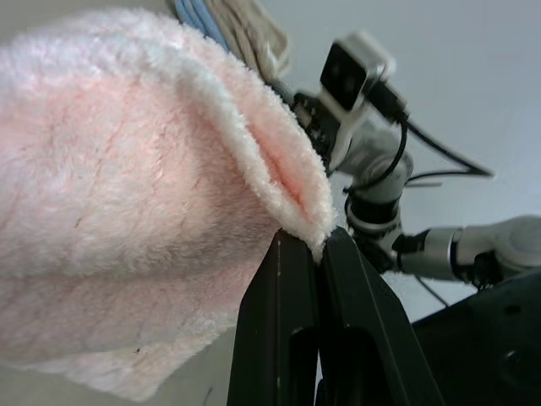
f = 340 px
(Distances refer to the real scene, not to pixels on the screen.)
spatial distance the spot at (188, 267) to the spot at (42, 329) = 0.050 metres
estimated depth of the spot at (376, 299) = 0.066 metres
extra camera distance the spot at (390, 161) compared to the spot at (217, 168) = 0.248 metres
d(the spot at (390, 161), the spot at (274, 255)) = 0.291 metres
